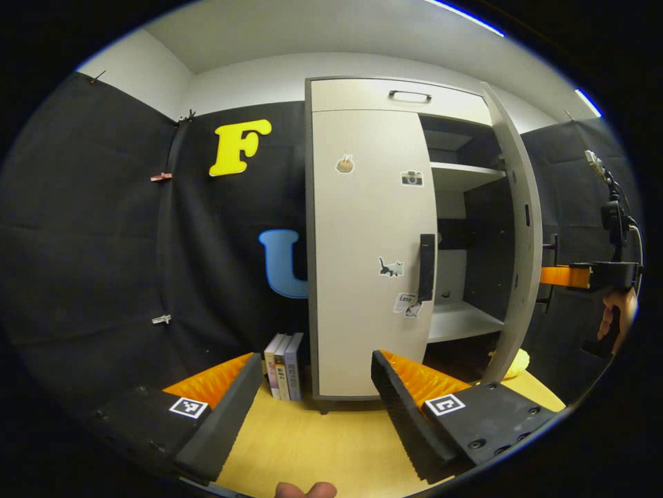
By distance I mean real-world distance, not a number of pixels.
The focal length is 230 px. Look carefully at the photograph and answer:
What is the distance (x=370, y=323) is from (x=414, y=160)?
40.8cm

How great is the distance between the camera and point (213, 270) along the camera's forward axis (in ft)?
2.705

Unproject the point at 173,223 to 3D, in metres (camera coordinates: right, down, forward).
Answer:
(-0.652, -0.126, 0.751)

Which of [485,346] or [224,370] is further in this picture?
[485,346]

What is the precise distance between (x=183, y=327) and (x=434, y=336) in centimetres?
96.8

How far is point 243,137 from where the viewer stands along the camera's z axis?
81.5cm

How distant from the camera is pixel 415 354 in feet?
1.489

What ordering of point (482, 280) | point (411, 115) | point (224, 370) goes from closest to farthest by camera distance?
point (224, 370)
point (411, 115)
point (482, 280)

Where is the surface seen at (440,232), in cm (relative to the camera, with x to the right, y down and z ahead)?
(38.3, -6.9, 72.0)

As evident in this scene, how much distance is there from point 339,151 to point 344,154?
0.013 m

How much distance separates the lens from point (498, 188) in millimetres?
462

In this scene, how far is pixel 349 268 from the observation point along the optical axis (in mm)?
447

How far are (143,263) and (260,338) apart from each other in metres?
0.624

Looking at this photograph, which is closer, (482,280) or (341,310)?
(341,310)

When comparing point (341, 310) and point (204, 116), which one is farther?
point (204, 116)

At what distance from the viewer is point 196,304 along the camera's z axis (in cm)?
81.4

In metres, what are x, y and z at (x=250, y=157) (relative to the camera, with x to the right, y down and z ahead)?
(-0.332, -0.436, 0.818)

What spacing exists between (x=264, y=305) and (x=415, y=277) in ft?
2.182

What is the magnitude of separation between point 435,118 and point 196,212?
2.997ft

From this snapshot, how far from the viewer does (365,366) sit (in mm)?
470

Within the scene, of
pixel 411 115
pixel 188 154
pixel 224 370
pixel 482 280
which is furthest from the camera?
pixel 188 154

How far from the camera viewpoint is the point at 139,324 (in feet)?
1.815

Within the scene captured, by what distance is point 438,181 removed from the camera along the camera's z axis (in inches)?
22.90
